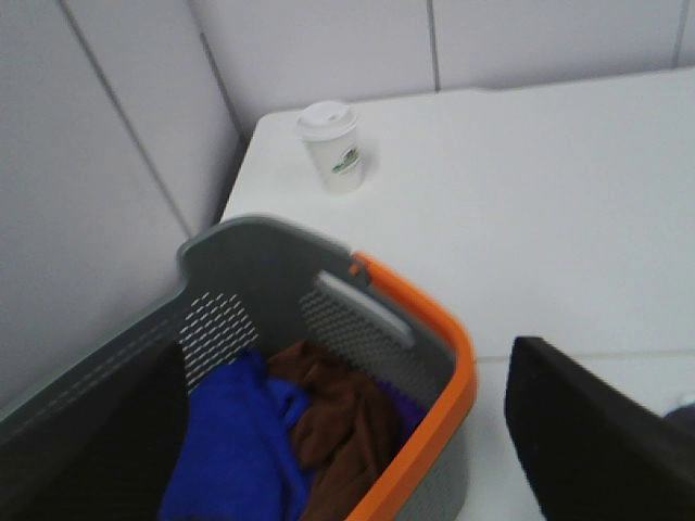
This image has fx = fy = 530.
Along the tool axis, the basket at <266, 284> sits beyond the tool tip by 0.36 m.
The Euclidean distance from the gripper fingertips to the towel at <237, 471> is 0.33 m.
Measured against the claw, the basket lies left.
